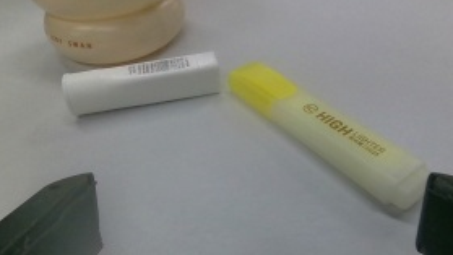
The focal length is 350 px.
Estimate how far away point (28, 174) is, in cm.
17.8
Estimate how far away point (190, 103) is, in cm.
20.9
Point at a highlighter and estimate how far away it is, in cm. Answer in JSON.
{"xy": [387, 171], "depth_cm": 14.3}
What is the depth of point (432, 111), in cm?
18.8
